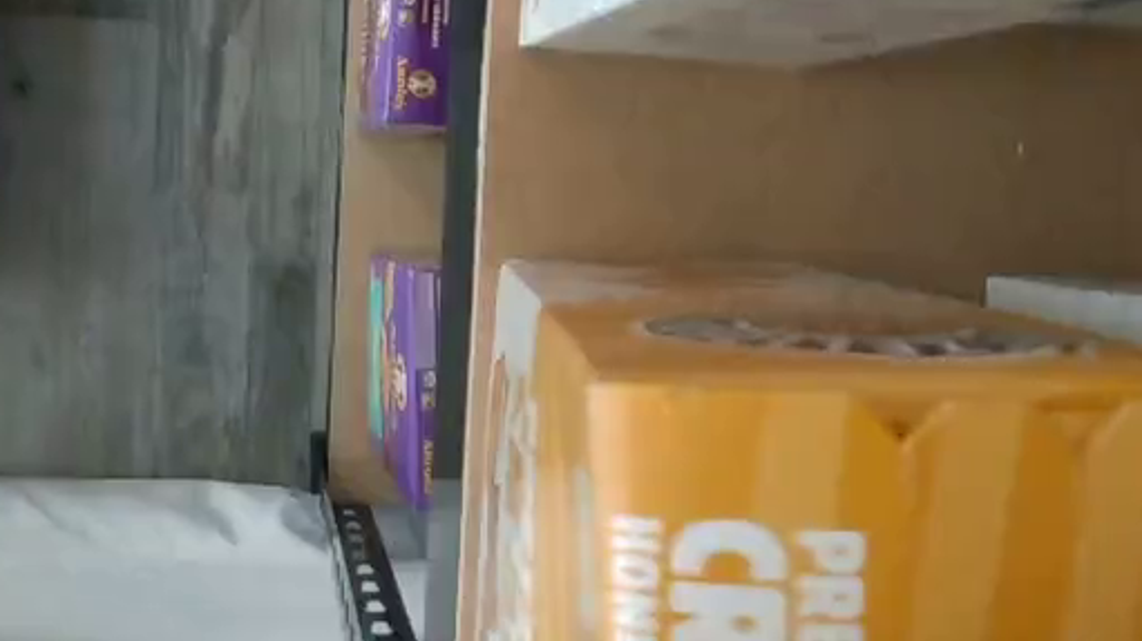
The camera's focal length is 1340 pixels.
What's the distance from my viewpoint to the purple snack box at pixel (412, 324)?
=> 79.0 centimeters
